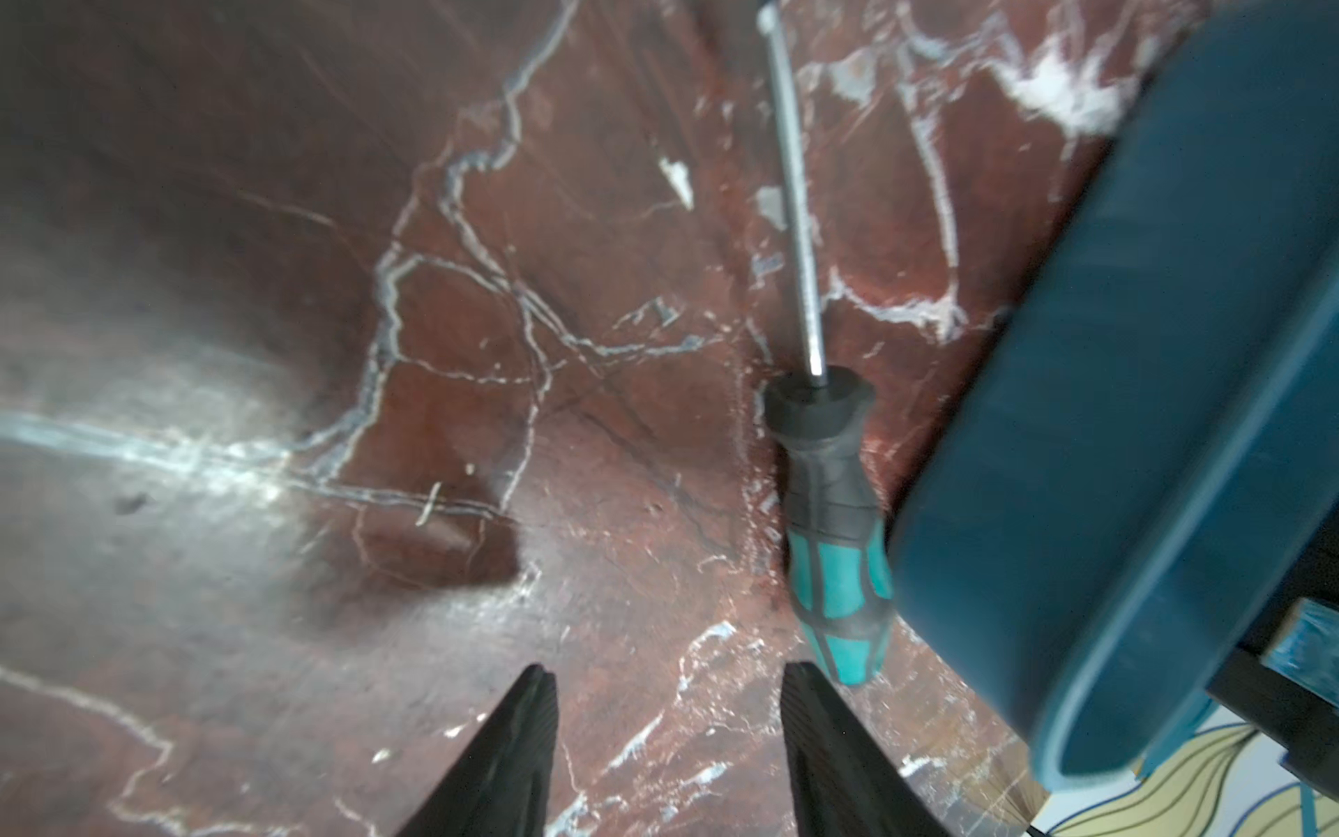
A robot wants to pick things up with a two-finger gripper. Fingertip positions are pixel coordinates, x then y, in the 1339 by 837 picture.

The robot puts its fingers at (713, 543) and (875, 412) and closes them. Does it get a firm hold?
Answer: Yes

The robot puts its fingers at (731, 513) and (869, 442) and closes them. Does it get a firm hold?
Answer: Yes

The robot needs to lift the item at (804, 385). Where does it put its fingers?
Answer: [[742, 533], [862, 454]]

